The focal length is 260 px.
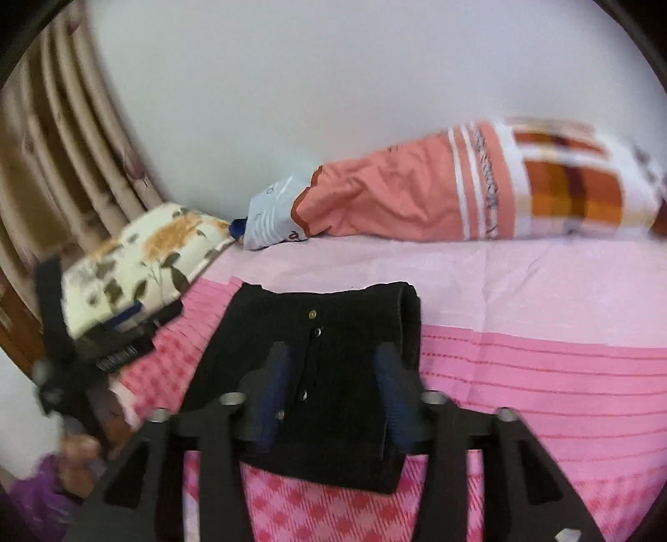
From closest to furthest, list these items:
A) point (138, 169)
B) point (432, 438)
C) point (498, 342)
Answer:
1. point (432, 438)
2. point (498, 342)
3. point (138, 169)

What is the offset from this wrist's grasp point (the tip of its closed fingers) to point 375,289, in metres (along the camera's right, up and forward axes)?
(0.038, 0.029, 0.104)

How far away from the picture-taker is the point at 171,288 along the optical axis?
0.472 m

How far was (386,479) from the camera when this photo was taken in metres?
0.136

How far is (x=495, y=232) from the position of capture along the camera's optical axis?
12.19 inches

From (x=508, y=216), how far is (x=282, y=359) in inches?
13.51

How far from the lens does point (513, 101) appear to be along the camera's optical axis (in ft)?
0.894

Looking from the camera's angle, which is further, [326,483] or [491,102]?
[491,102]

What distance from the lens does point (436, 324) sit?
252 millimetres

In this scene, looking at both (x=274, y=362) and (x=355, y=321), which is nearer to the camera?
(x=274, y=362)

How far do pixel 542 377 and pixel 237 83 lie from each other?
73.7 cm

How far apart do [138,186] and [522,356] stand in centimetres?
115.5

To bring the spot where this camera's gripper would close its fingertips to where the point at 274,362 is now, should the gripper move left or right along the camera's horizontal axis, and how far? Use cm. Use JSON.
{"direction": "left", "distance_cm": 2.5}

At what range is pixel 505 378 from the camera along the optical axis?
0.178m

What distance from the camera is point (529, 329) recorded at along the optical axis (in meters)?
0.198

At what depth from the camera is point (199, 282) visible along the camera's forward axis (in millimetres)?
510

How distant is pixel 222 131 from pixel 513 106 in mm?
671

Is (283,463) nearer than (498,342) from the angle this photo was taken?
Yes

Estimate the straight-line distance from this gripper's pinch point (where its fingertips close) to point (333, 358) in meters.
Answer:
0.083

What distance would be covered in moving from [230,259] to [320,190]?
0.840ft

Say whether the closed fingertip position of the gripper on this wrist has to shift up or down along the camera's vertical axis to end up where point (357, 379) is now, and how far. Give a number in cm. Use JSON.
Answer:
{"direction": "down", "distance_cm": 3.6}

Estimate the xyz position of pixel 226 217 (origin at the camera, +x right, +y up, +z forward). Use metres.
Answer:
(-0.353, 0.215, 0.785)

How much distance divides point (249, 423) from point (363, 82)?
516mm

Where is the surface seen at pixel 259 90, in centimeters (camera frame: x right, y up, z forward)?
(-16.3, 42.7, 43.9)

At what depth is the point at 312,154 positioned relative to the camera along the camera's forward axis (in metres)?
0.523

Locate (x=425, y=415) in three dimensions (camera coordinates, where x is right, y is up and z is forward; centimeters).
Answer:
(3.0, -4.3, 7.1)

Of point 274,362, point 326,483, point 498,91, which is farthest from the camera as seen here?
point 498,91
